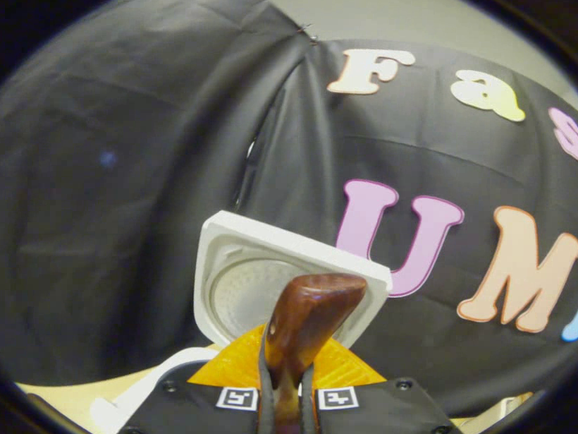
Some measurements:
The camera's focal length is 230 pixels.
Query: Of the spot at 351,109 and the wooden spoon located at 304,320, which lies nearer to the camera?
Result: wooden spoon located at 304,320
